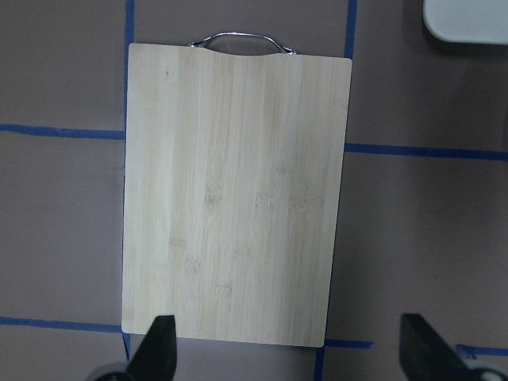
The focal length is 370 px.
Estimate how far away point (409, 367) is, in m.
0.137
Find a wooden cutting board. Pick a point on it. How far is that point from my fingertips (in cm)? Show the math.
Where the fingertips would meet: pixel (284, 324), depth ~ 16.0 cm
Wooden cutting board: pixel (235, 136), depth ~ 40.9 cm
Forward = object depth - fingertip depth = 40.9 - 16.0 = 24.9 cm
Right of the fingertips ~ -3.6 cm
Down from the fingertips ~ -11.9 cm
Total distance = sqrt(forward**2 + right**2 + down**2) = sqrt(24.9**2 + (-3.6)**2 + (-11.9)**2) = 27.8 cm
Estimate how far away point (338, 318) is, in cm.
44.6
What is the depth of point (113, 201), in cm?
43.1
